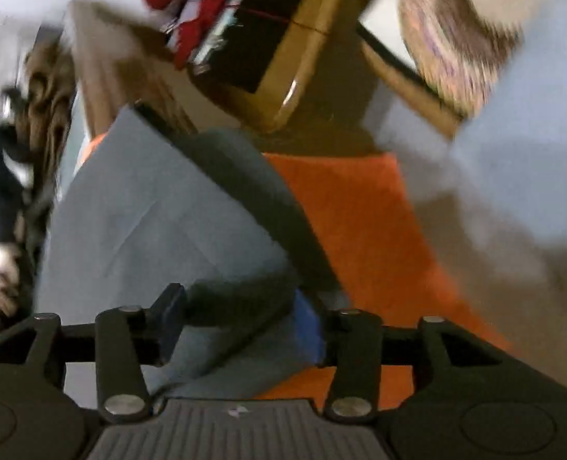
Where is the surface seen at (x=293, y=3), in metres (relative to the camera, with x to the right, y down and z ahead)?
(0.026, -0.396, 0.592)

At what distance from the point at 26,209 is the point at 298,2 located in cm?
55.2

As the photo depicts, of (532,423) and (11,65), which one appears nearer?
(532,423)

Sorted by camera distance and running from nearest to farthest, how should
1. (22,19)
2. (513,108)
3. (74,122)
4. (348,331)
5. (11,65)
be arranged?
(348,331) → (513,108) → (74,122) → (11,65) → (22,19)

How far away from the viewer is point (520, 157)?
0.814ft

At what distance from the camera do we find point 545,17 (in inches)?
9.23

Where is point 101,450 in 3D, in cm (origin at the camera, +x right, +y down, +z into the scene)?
(-2.5, 3.3, 4.4)

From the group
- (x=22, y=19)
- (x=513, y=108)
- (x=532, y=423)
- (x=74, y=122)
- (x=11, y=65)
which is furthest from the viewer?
(x=22, y=19)

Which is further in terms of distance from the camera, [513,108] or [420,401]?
[513,108]

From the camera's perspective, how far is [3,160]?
370 mm

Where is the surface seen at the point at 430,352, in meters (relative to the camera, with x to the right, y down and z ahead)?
(0.032, 0.027, 0.077)

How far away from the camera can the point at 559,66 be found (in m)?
0.220

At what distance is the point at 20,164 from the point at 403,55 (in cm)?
50.1

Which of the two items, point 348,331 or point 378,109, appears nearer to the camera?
point 348,331

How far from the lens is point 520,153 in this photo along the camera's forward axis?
0.248m

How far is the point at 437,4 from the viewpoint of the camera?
0.401 metres

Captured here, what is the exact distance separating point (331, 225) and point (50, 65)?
0.386 m

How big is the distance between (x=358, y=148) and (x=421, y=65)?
17.30 inches

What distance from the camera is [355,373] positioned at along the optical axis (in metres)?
0.071

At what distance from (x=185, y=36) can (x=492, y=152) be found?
60.5cm

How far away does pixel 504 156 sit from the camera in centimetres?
25.9

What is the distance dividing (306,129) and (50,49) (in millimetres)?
489

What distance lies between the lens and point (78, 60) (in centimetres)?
42.0
